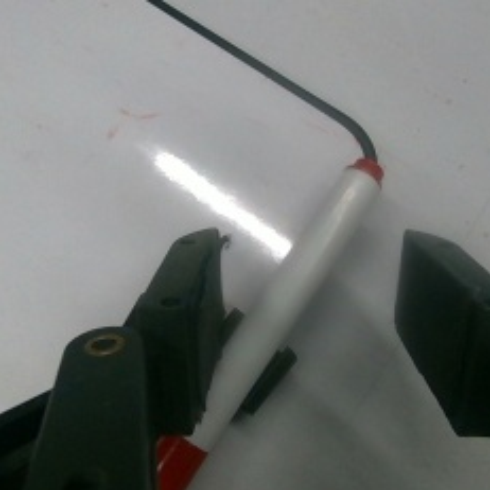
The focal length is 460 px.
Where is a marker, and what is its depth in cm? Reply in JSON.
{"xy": [257, 338], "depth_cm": 10.7}
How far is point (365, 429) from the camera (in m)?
0.104
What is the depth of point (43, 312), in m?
0.109
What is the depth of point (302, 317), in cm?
11.4
